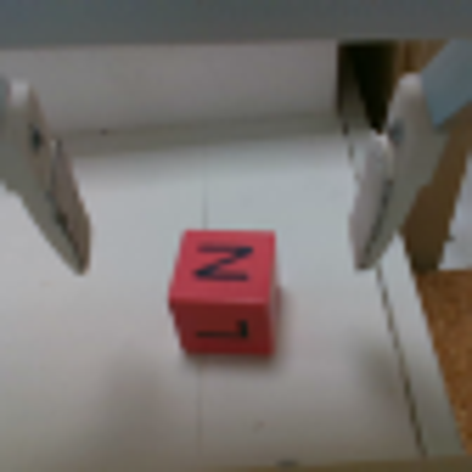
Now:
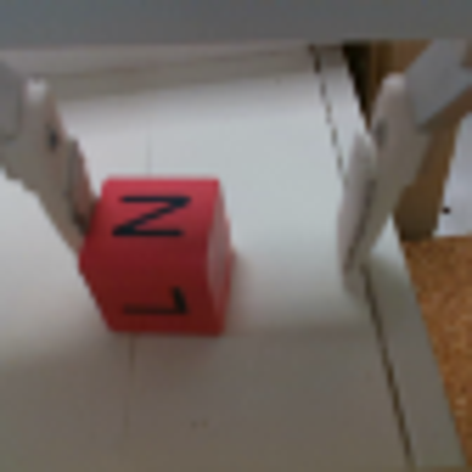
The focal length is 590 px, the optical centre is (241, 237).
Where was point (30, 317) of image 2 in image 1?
[119, 340]
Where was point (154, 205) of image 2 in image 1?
[225, 253]
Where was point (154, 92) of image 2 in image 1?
[204, 149]
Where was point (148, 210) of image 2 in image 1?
[221, 258]
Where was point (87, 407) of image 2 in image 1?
[171, 411]
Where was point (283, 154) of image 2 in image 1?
[316, 205]
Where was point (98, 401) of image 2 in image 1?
[180, 407]
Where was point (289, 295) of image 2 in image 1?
[327, 324]
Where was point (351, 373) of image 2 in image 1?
[378, 387]
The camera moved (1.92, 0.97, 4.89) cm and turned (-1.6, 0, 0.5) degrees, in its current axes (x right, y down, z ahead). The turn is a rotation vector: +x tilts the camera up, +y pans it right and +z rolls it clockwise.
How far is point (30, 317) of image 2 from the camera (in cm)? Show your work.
In image 1: (119, 340)
Lens distortion: small
Without the rotation = (119, 340) rotated by (1.6, 0, -0.5) degrees = (120, 324)
Disparity in x = 120 − 30 = 90 px
Pixels from centre = 120 − 241 = -121 px
Depth = (focal length × move right − pixels from centre × move ahead) / disparity = (590 × 1.92 − (-121) × 4.89) / 90 = (1132.8 − (-591.69)) / 90 = 1724.49 / 90 = 19.2 cm
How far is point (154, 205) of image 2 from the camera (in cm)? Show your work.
In image 1: (225, 253)
Lens distortion: small
Without the rotation = (225, 253) rotated by (1.6, 0, -0.5) degrees = (225, 237)
Disparity in x = 225 − 154 = 71 px
Pixels from centre = 225 − 241 = -16 px
Depth = (focal length × move right − pixels from centre × move ahead) / disparity = (590 × 1.92 − (-16) × 4.89) / 71 = (1132.8 − (-78.24)) / 71 = 1211.04 / 71 = 17.1 cm
